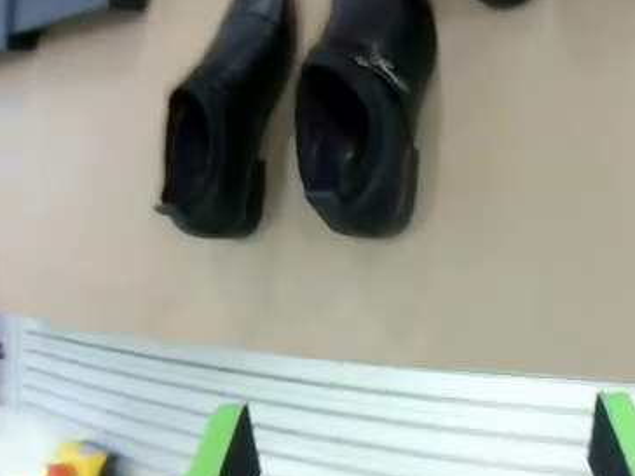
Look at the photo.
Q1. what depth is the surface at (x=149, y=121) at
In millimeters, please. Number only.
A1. 682

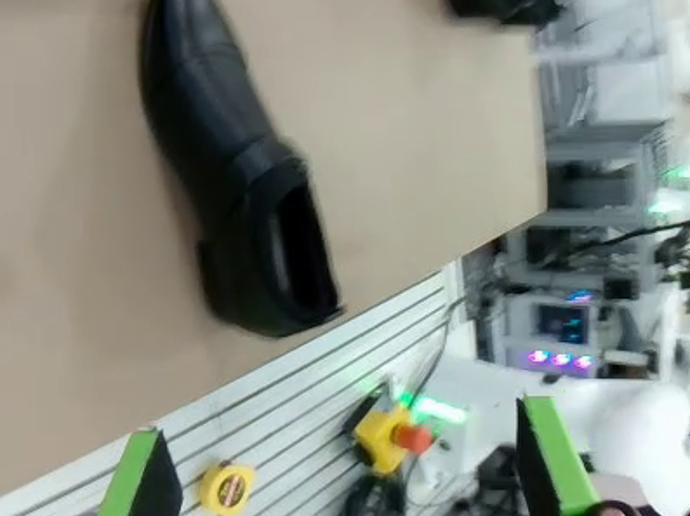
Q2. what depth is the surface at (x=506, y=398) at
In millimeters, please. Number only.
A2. 872

